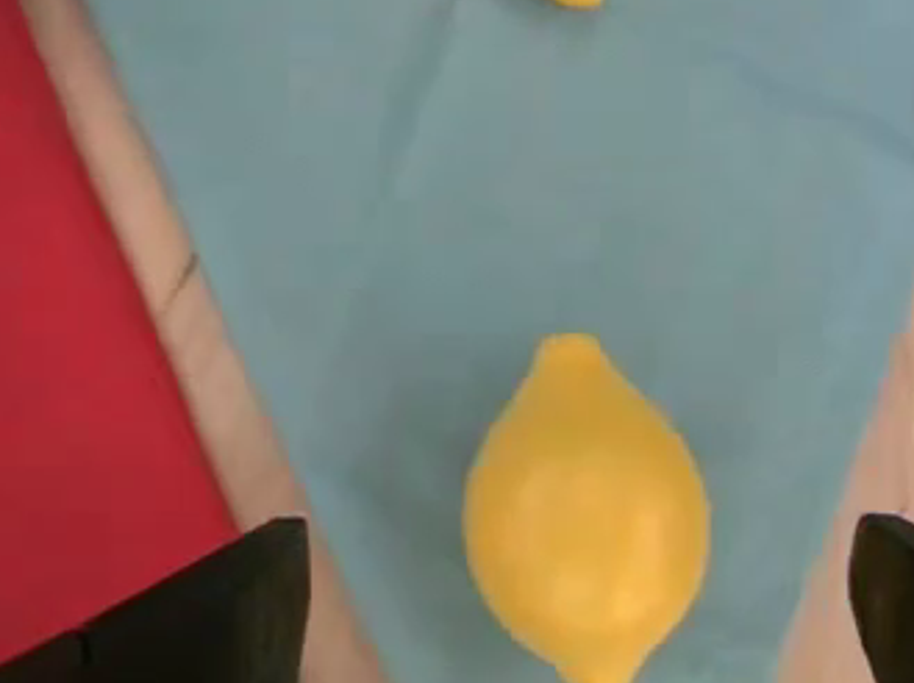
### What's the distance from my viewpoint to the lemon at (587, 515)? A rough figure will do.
It's roughly 15 centimeters from the lens.

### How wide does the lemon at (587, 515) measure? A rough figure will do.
I'd put it at 5 centimeters.

